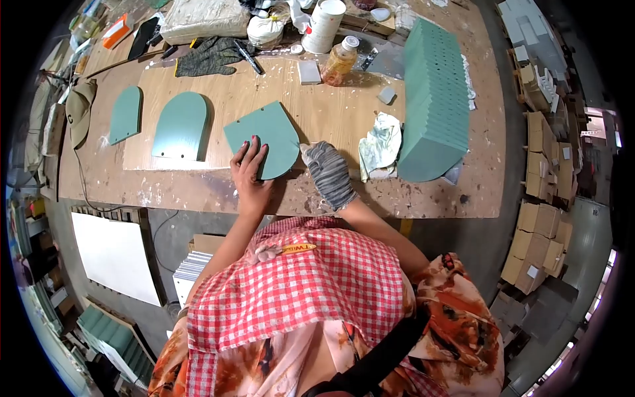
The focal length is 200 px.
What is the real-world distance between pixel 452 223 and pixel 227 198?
1.965 m

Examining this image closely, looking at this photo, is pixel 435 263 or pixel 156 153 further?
pixel 156 153

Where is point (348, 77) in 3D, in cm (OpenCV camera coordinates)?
(8.2, -33.2, 46.7)

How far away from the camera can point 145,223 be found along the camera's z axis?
45.56 inches

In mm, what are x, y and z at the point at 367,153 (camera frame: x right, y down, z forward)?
(125, -119, 484)

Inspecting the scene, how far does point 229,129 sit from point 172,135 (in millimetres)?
154

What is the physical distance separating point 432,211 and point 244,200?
1.778ft

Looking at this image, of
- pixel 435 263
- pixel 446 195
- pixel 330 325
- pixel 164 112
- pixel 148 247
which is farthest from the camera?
pixel 148 247

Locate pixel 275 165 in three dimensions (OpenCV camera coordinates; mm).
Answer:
(-87, -74, 412)

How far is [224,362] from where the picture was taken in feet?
0.406

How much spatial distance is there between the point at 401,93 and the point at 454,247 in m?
1.938

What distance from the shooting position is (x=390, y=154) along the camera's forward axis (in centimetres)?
45.0

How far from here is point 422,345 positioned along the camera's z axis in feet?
0.447

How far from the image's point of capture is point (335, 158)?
0.370 m

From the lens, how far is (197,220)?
4.021ft

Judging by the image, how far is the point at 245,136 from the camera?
41.7 cm

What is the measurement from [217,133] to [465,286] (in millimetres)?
584

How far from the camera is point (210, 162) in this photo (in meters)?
0.432

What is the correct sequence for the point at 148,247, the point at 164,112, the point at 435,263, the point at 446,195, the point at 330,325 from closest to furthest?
the point at 330,325
the point at 435,263
the point at 164,112
the point at 446,195
the point at 148,247

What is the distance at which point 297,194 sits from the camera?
0.479 meters

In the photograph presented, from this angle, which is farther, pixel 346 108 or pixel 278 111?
pixel 346 108

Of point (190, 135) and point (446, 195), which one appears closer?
point (190, 135)

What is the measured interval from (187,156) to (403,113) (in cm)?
57.8
